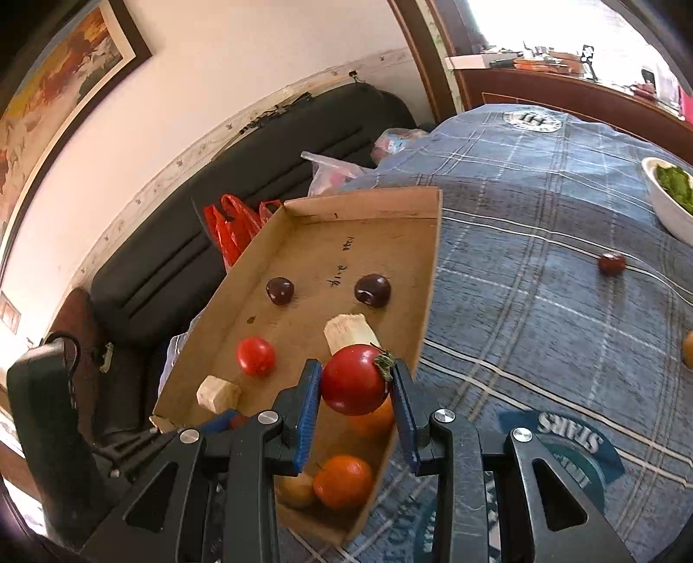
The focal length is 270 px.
Tell me the distance between the camera and the spot at pixel (x=307, y=256).
1: 20.4 inches 2: 11.5 inches 3: 36.1 inches 4: 63.9 inches
Answer: 2
Need the farther of the spot at pixel (x=579, y=341) and the spot at pixel (x=188, y=470) from the camera.
1: the spot at pixel (x=579, y=341) 2: the spot at pixel (x=188, y=470)
Answer: 1
Has the spot at pixel (x=250, y=207) got more than 21 inches of space between it and the camera?
1: Yes 2: No
Answer: 1
camera to the spot at pixel (x=165, y=397) distance pls
1: 7.5 inches 2: 4.7 inches 3: 12.1 inches 4: 2.9 inches
Answer: 1
